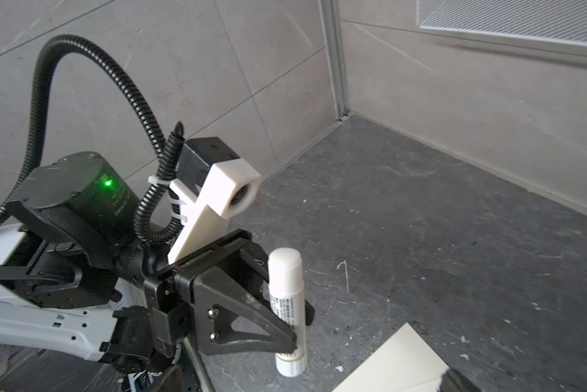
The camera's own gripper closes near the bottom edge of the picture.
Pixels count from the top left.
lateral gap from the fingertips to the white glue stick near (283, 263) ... Left by 1.7 cm.
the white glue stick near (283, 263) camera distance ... 17.3 cm.
